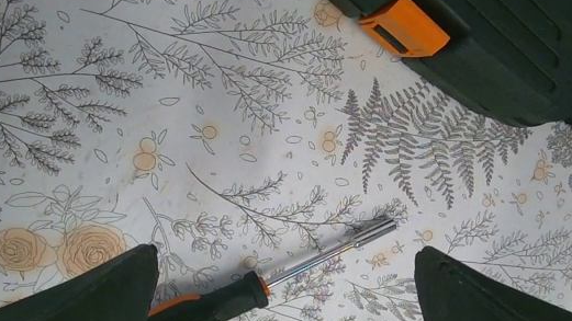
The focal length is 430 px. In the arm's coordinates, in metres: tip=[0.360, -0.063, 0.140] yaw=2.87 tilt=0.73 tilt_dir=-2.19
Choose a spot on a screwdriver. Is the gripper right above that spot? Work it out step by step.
Screwdriver: at (259, 292)
Where the gripper would land: (227, 190)
Offset right in the image ≈ 0.015 m
Offset up in the image ≈ -0.062 m
Image right, in the arm's axes = (cos(yaw), sin(yaw)) = (cos(2.87), sin(2.87)) = (-0.963, 0.268)
Image up, in the arm's axes = (-sin(yaw), cos(yaw)) = (-0.268, -0.963)
Move = offset right × image right + offset up × image up = 0.015 × (-0.963, 0.268) + (-0.062) × (-0.268, -0.963) = (0.002, 0.064) m
New position = tip + move = (0.360, -0.063) + (0.002, 0.064) = (0.362, 0.001) m
Distance to move = √(0.002² + 0.064²) = 0.064 m
Lined up (within 0.02 m)? 0.064 ≥ 0.02, so no
